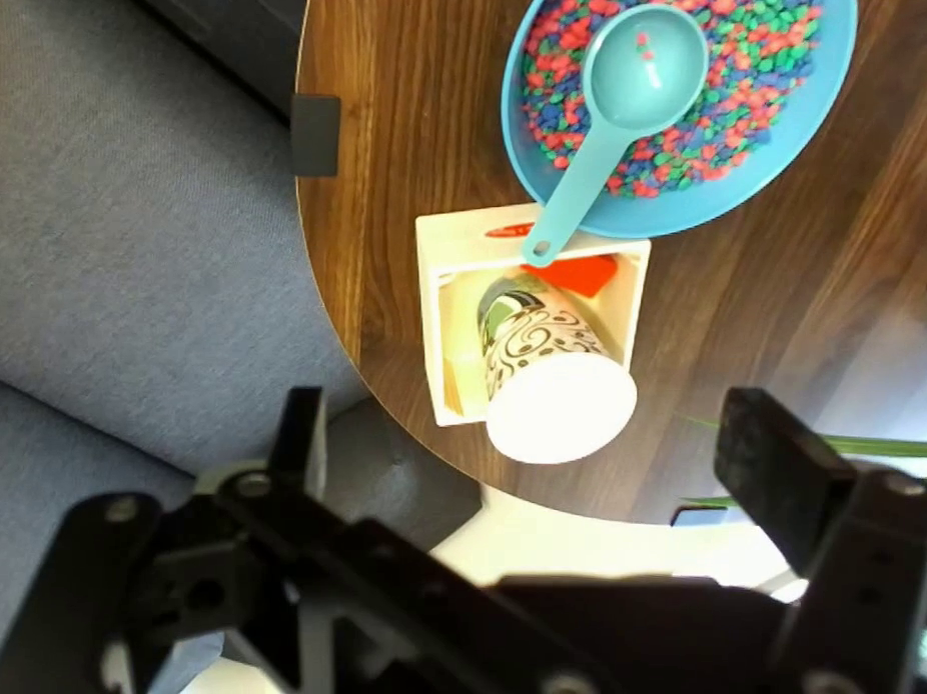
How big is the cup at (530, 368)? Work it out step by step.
Physical size ≈ 12.1 cm
Endpoints: (479, 302), (593, 451)
Size in pixels = √((593 − 479)² + (451 − 302)²) = 188 px
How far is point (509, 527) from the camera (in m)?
1.471
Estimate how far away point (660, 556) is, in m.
1.215
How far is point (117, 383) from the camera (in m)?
1.359
